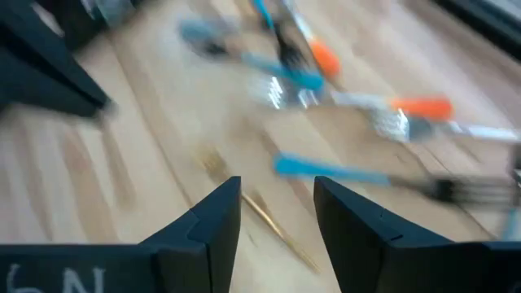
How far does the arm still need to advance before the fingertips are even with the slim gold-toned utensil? 7.4 inches
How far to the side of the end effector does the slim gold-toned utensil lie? left by 2.7 inches
